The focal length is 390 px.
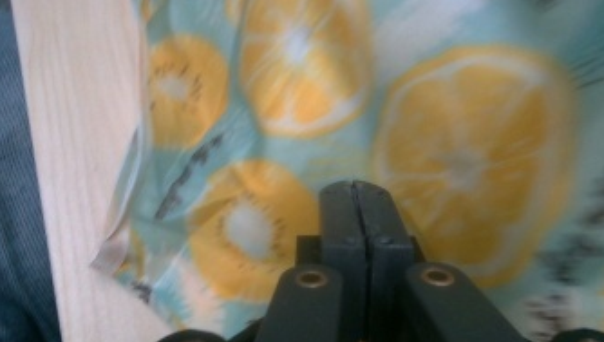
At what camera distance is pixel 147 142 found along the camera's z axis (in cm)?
14.5

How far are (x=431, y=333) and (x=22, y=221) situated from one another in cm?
22.3

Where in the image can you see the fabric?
(463, 151)

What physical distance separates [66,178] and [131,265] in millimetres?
41

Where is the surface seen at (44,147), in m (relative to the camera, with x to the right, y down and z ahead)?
(-0.095, -0.009, 0.147)

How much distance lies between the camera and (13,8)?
170 millimetres

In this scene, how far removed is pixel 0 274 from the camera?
203 mm

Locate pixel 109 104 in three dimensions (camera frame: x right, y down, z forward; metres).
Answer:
(-0.073, -0.025, 0.153)

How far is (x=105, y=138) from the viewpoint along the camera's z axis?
0.15 metres

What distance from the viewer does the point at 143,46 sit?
0.16 metres

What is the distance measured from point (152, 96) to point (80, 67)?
0.119 ft

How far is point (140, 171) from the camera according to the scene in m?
0.14

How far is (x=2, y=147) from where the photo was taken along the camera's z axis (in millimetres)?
211

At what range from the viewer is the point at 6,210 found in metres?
0.21

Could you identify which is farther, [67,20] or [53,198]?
[67,20]

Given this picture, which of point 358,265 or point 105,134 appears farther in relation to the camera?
point 105,134

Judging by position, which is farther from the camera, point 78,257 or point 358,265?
point 78,257
